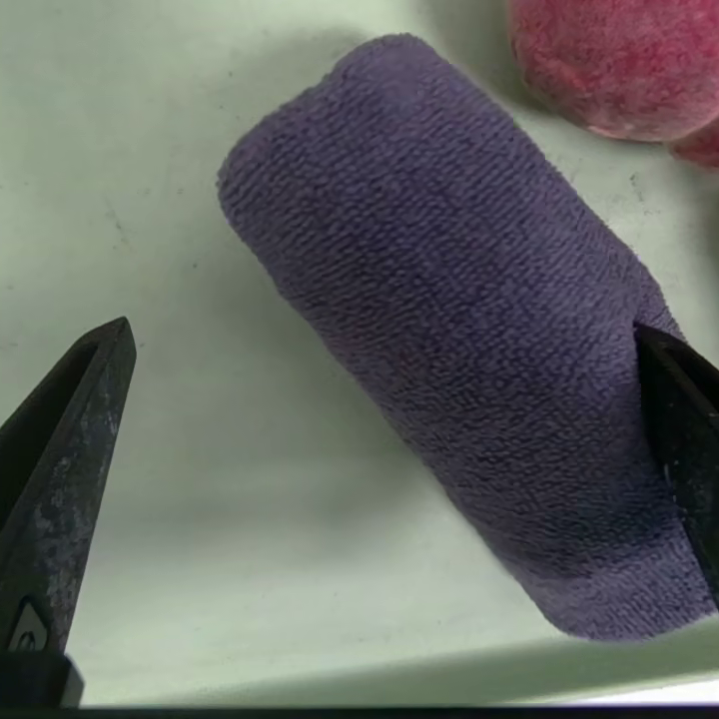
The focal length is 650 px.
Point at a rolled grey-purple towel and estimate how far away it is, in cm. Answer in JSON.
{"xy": [462, 329], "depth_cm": 9.9}
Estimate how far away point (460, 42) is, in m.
0.132
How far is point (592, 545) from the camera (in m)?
0.110
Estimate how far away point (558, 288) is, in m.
0.100
